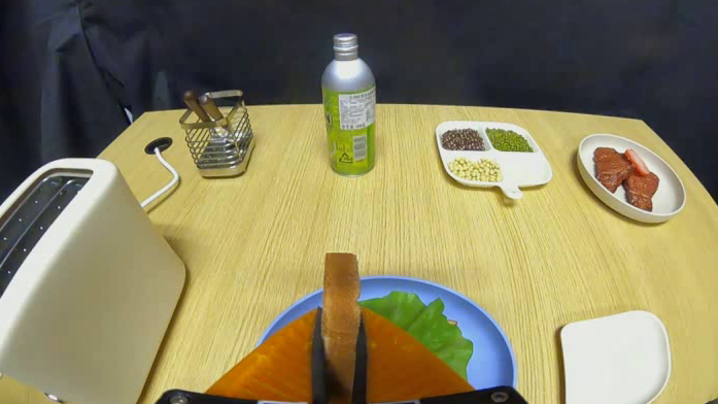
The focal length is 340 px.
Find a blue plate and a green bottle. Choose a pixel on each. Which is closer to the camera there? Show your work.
Blue plate: at (493, 357), depth ≈ 21.1 cm
Green bottle: at (347, 76), depth ≈ 36.6 cm
Compare the depths: 21.1 < 36.6
Answer: blue plate
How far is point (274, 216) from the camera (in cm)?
39.3
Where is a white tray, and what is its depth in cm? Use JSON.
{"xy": [525, 169], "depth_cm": 41.7}
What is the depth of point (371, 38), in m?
0.61
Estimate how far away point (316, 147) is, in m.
0.52
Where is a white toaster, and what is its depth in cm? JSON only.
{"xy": [68, 277], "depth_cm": 15.3}
